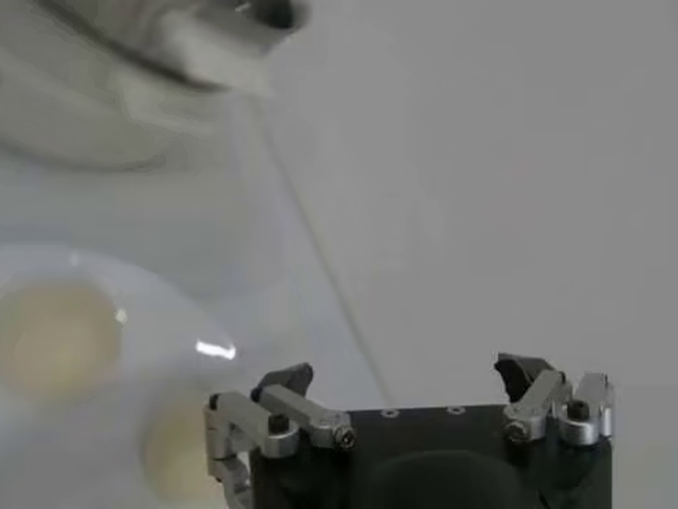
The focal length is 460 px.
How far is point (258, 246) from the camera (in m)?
0.584
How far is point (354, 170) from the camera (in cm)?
61.6
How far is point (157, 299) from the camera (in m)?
0.409
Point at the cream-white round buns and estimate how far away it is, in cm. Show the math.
Pixel: (50, 339)
Endpoints: (51, 277), (51, 401)
Size in the image = 401 - 277 = 124 px
True size ~ 9.2 cm
Distance = focal length * true size / size in the image = 460 * 9.2 / 124 = 34.1 cm
